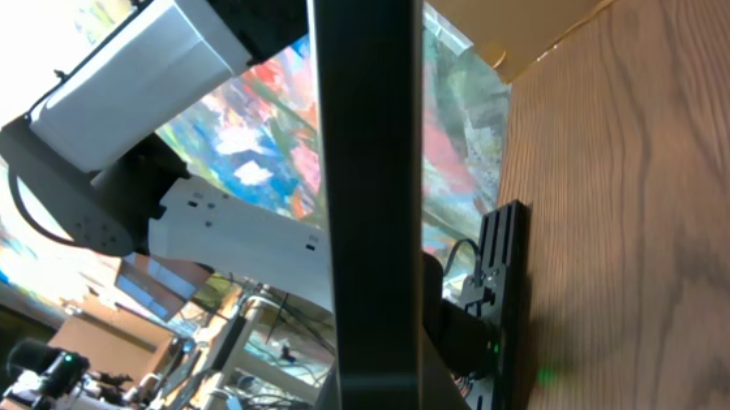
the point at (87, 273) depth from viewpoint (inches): 112
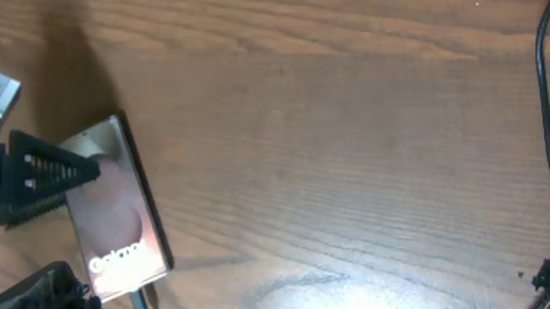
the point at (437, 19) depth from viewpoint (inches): 14
